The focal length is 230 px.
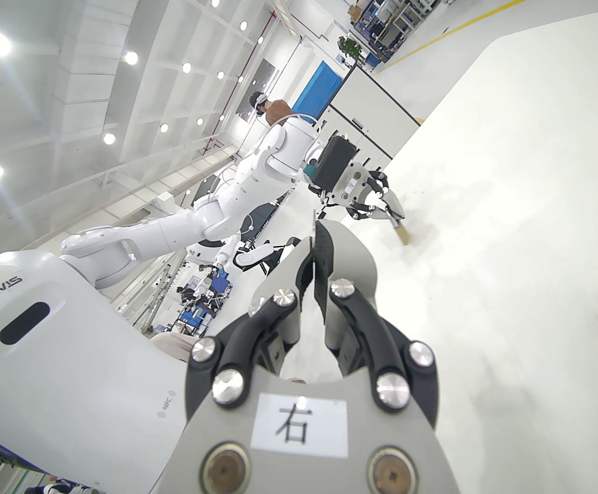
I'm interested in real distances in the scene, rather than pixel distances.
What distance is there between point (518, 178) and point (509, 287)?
0.450 ft

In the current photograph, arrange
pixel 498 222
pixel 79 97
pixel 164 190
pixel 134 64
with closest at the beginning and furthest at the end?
1. pixel 498 222
2. pixel 79 97
3. pixel 134 64
4. pixel 164 190

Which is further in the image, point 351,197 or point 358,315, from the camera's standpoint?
point 351,197

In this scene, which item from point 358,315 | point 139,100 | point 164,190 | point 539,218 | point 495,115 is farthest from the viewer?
point 164,190

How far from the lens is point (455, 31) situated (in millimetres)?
2690

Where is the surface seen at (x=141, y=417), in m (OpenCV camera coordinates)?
(-0.243, 0.274, 0.303)

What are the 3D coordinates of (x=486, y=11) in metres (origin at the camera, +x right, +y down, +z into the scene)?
(2.095, -2.557, 2.204)

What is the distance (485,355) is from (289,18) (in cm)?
719.0

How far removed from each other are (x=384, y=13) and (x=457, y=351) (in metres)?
6.468

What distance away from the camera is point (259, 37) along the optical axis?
5363mm

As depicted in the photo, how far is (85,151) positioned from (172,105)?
190.3cm

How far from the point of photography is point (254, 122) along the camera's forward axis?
5880 millimetres

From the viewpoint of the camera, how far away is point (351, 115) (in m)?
1.957

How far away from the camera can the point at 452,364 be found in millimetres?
211

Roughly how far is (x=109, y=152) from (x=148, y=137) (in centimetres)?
88.7

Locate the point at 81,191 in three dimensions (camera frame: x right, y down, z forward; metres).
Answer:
(-3.919, -0.786, 3.617)

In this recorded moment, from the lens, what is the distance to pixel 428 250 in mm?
318

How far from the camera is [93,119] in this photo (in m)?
3.049

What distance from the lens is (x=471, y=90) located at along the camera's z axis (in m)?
0.415

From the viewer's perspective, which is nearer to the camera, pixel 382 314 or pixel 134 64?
pixel 382 314

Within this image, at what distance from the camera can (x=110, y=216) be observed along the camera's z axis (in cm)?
429.1

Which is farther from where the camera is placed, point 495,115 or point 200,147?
point 200,147

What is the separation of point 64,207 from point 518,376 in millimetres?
5448
